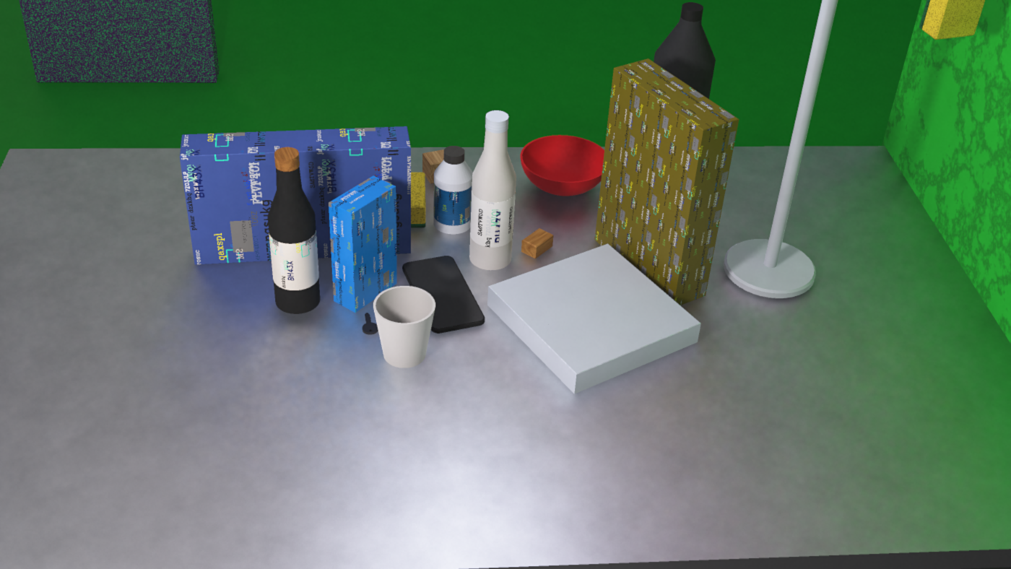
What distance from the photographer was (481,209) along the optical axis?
1628 mm

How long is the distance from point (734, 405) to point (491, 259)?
40.3 cm

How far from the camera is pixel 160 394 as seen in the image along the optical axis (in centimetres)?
145.6

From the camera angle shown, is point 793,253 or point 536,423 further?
point 793,253

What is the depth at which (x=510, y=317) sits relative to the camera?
1.574 metres

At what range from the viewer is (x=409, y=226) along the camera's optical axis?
5.509 ft

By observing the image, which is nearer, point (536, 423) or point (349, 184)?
point (536, 423)

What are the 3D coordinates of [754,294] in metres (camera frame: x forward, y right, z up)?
(1.670, 0.348, -0.014)

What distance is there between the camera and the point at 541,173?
1.884 metres

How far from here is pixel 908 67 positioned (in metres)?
1.918

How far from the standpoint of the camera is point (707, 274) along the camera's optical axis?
163.6cm

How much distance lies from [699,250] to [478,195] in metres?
0.306

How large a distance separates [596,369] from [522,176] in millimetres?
491

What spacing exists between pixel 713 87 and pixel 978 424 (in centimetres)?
232.5

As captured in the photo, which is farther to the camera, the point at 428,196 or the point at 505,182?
the point at 428,196

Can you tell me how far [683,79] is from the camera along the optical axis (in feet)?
5.575

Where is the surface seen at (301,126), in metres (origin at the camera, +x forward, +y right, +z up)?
(3.374, -0.576, 0.446)
